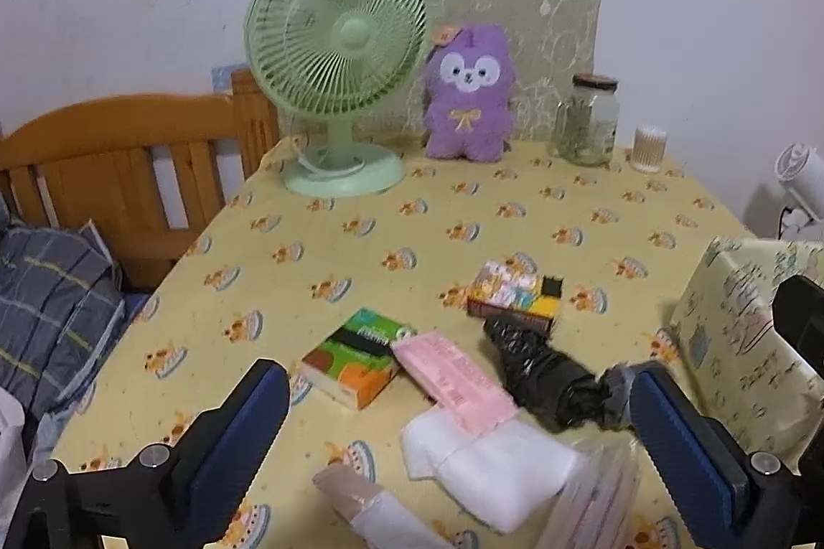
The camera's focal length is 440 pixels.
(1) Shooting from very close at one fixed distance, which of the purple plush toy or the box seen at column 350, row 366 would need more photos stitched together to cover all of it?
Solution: the purple plush toy
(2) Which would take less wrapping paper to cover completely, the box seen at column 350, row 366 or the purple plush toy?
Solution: the box
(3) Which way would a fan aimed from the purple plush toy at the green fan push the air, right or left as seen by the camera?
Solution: left
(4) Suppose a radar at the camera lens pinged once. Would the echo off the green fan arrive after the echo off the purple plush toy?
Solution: no
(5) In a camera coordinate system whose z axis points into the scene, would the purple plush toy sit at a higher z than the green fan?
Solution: yes
